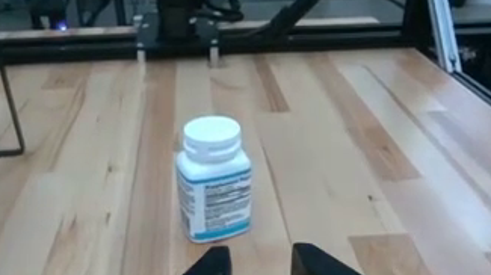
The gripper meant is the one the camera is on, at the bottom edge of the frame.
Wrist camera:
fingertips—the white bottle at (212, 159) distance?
22.4 centimeters
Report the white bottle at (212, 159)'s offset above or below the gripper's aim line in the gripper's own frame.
down 4.3 centimeters
